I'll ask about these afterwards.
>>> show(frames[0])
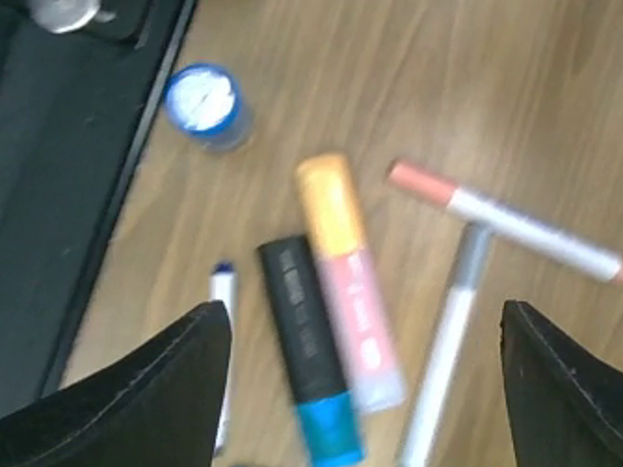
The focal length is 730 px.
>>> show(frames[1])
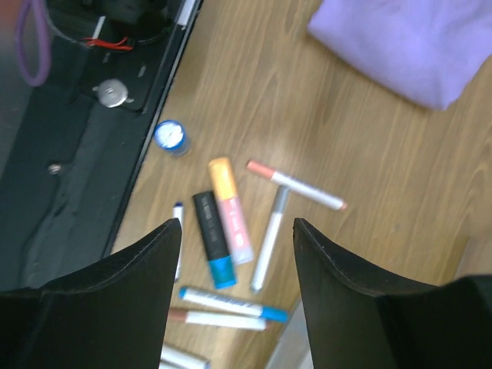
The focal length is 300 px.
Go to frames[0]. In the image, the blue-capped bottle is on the left.
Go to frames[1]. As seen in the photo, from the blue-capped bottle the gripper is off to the right.
